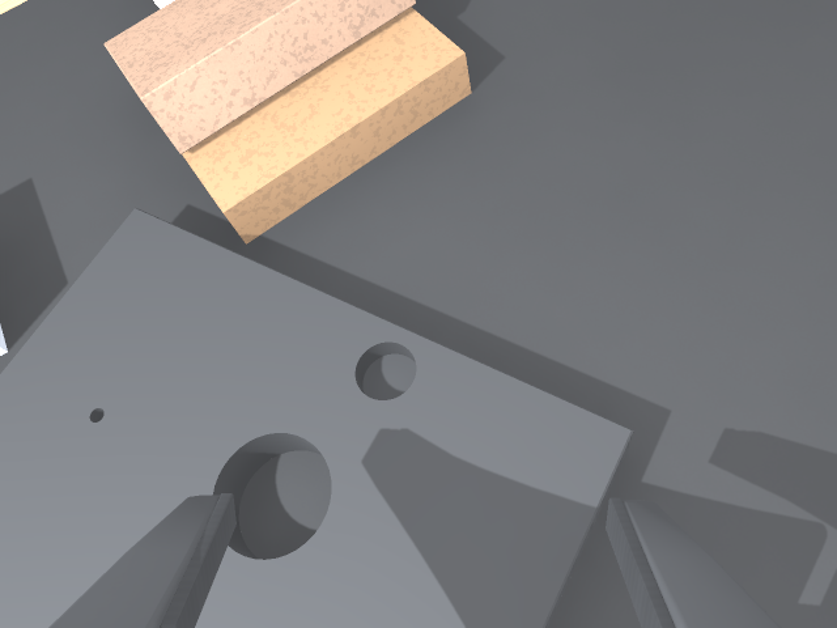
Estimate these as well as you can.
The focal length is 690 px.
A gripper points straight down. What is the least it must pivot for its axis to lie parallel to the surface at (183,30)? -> 73°.
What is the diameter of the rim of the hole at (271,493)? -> 3cm.
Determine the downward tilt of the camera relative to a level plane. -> 61°.
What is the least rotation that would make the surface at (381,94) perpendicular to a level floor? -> 90°.
